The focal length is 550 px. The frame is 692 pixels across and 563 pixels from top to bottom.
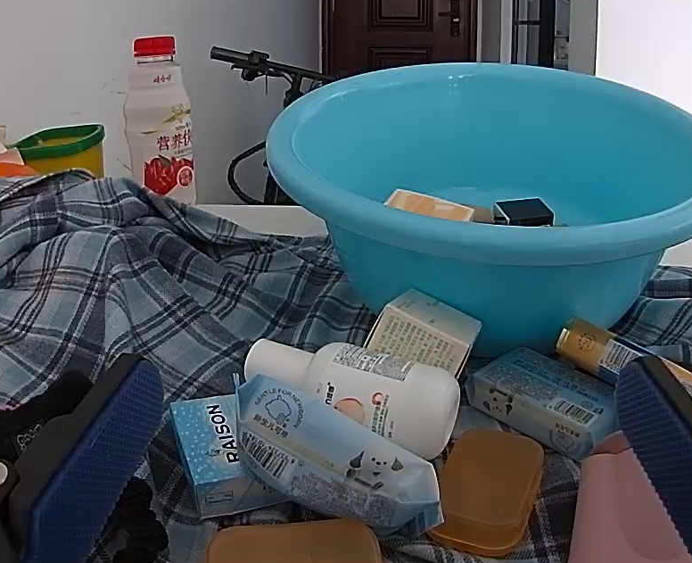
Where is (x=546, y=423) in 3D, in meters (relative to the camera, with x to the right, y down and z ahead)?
(0.094, 0.070, 0.245)

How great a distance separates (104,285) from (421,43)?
13.646ft

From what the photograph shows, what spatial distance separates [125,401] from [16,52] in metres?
0.991

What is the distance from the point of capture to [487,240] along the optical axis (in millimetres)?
224

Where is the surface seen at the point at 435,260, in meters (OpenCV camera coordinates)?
(0.044, -0.010, 0.268)

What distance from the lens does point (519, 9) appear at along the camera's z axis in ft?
9.184

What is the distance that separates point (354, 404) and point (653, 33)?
167.5 cm

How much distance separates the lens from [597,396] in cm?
24.8

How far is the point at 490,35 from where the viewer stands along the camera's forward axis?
135.42 inches

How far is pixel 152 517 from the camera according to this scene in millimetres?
172

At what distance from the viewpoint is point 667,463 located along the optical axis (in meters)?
0.083

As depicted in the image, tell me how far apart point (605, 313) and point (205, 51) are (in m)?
1.772

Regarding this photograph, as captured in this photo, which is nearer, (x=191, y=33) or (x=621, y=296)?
(x=621, y=296)

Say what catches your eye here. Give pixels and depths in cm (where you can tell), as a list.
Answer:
- orange box [429,206]
- small black box [523,211]
- RAISON box [211,448]: 21.8 cm

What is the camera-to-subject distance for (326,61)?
4.097m

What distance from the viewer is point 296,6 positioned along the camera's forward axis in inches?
120.42

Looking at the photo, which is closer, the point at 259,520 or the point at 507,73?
the point at 259,520

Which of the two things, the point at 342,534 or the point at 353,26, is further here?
the point at 353,26
